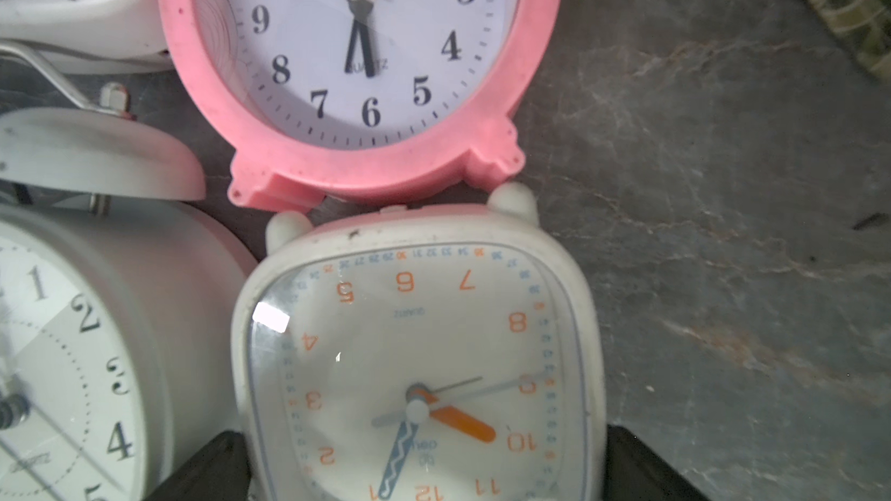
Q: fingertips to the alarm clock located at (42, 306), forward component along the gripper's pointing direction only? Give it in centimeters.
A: Around 1.4 cm to go.
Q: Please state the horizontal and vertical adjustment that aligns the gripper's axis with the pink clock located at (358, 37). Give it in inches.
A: Aligning the claw with the pink clock located at (358, 37) in the gripper's frame takes 0.7 in to the left and 3.6 in up.
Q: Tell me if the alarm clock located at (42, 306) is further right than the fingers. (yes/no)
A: no
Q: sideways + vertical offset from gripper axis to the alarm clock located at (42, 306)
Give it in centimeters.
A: Go 10.0 cm to the left and 3.2 cm up.
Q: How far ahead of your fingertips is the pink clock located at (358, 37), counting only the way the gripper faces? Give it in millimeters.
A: 54 mm along the approach axis.
